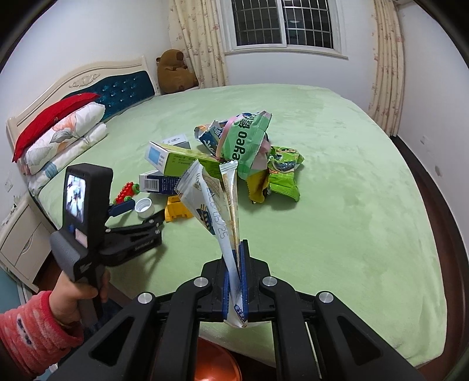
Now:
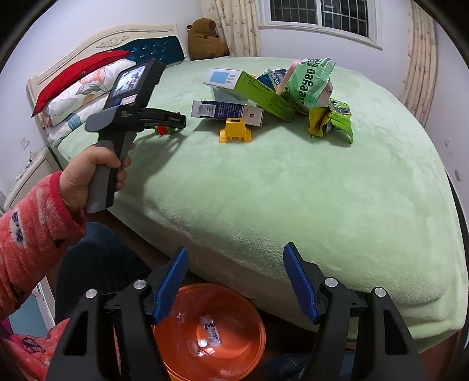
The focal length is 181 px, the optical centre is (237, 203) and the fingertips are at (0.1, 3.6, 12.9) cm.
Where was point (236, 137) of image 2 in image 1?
[180, 215]
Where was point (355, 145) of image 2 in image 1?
[301, 203]
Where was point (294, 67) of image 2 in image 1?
[227, 130]
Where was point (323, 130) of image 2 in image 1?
[264, 194]
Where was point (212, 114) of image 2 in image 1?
[157, 189]
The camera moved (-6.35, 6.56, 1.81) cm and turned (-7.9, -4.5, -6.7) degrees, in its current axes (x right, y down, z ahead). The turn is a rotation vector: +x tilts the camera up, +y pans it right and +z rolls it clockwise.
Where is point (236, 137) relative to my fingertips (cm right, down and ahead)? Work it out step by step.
Same point in image 1: (180, 215)
Lens distortion: too large to triangulate
Estimated depth ≈ 24.9 cm
Right of the camera ≈ -0.1 cm
Down from the camera ≈ -9.6 cm
Offset = (right, down, depth) − fingertips = (-0.1, -9.6, 24.9) − (0.1, 3.6, 12.9) = (-0.2, -13.2, 12.0) cm
Between the fingers? no
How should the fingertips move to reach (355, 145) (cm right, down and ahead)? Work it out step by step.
Same point in image 1: (301, 203)
Lens distortion: too large to triangulate
Estimated depth ≈ 21.6 cm
Right of the camera ≈ 17.5 cm
Down from the camera ≈ -8.6 cm
Offset = (right, down, depth) − fingertips = (17.5, -8.6, 21.6) − (0.1, 3.6, 12.9) = (17.4, -12.2, 8.7) cm
Between the fingers? no
